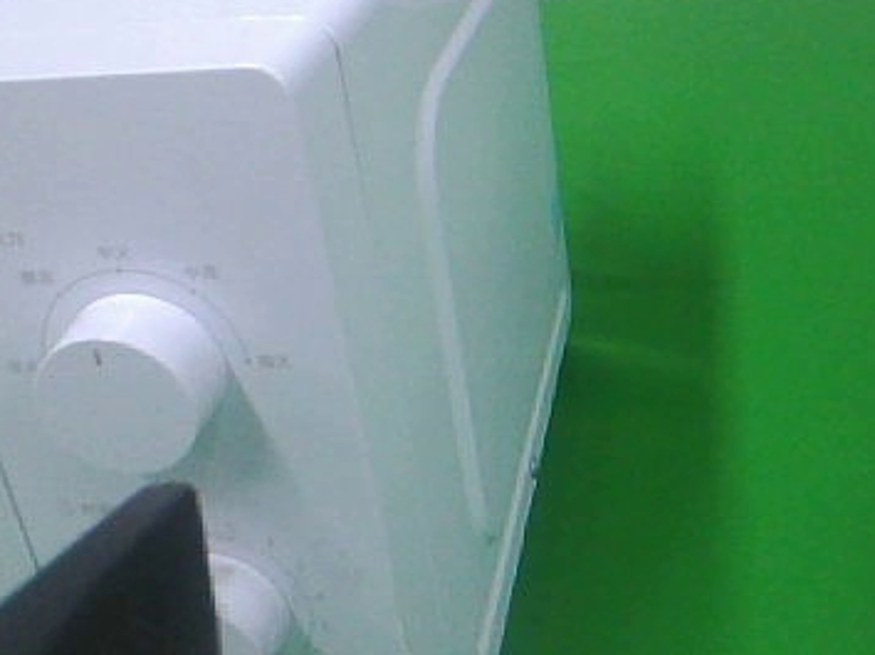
Operator: which way to nudge the arm for the microwave near column 112, row 179, left or right
Robot: Left.
Operator: If the hand keeps moving straight where it points, how far until the fingertips are level with the microwave near column 112, row 179? No need to be exact.
Robot: 144 millimeters.
